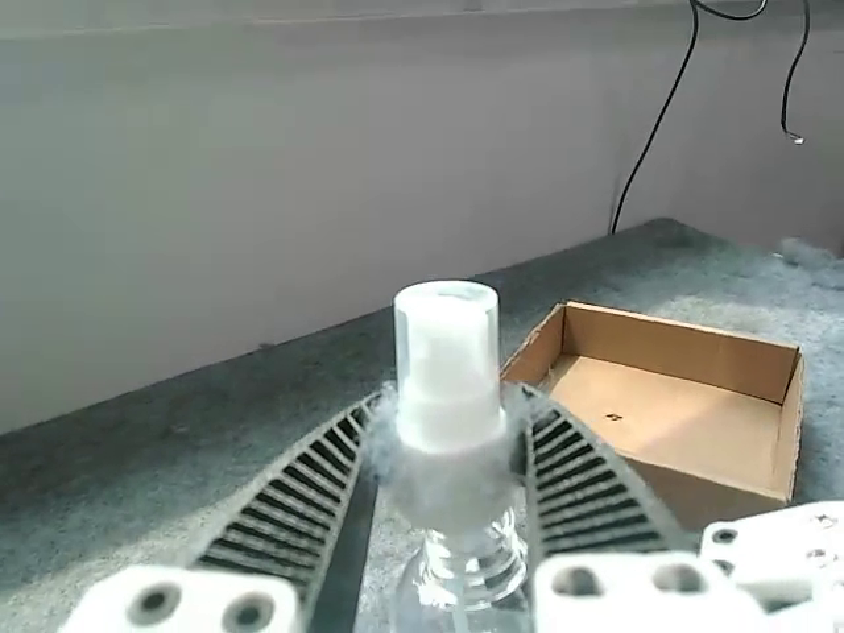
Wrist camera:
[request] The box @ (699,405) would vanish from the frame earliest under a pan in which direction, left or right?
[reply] left
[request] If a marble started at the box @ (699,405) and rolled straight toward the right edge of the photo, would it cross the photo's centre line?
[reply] no
